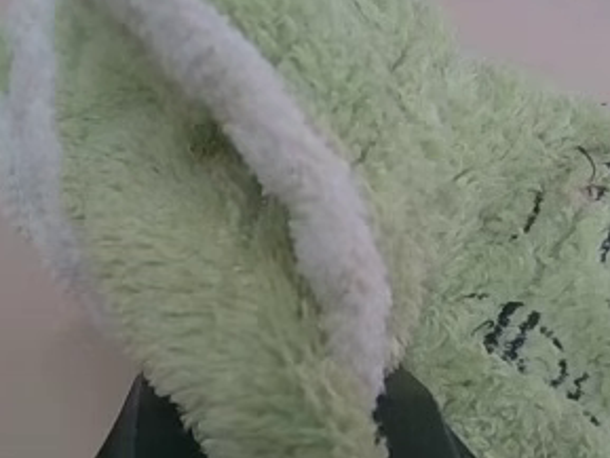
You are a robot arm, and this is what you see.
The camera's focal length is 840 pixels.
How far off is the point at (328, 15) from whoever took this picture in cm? 8.8 centimetres
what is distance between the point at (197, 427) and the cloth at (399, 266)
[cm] 2.8 centimetres
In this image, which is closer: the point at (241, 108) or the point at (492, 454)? the point at (241, 108)
